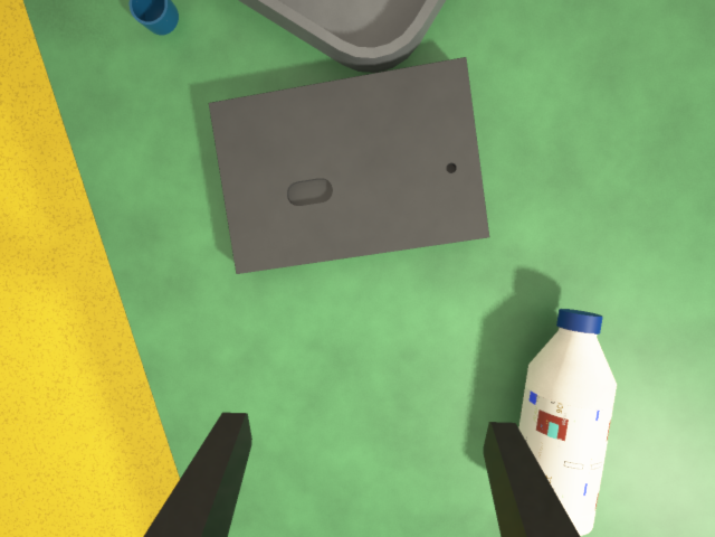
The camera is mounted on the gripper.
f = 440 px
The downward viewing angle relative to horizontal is 84°.
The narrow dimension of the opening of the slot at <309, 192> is 0.8 in.
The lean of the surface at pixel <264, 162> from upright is 90°.
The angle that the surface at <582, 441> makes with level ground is 3°.
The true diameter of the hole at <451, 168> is 0.3 in.
